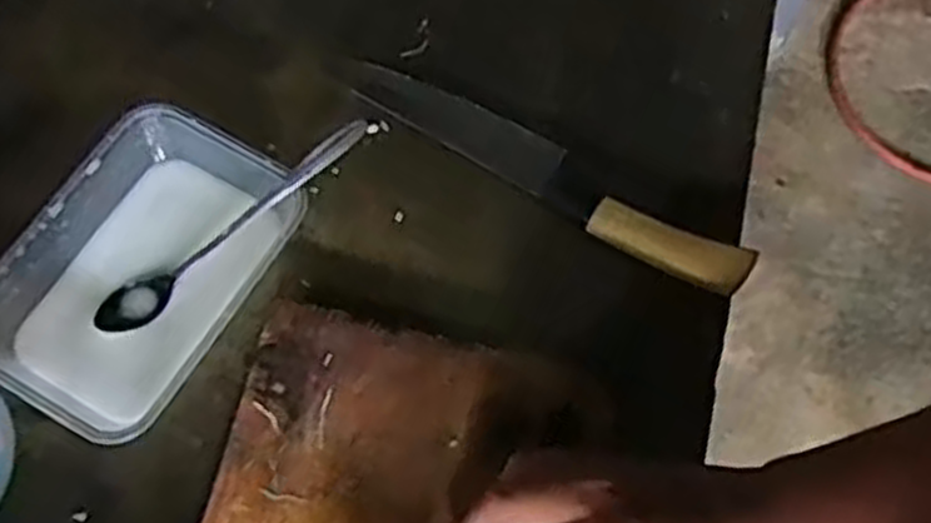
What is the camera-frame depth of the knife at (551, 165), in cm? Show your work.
Edges: (355, 71), (743, 280)
Actual span across the view ≈ 25.6 cm
Apparent span = sqrt((743 - 355)^2 + (280 - 71)^2) = 441 px
Focal length ≈ 1000 px
Distance = focal length * actual span / apparent span = 1000 * 25.6 / 441 = 58.0 cm
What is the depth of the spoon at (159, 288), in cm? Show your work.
Edges: (101, 328), (384, 124)
Actual span across the view ≈ 18.9 cm
Apparent span = sqrt((384 - 101)^2 + (328 - 124)^2) = 349 px
Distance = focal length * actual span / apparent span = 1000 * 18.9 / 349 = 54.2 cm
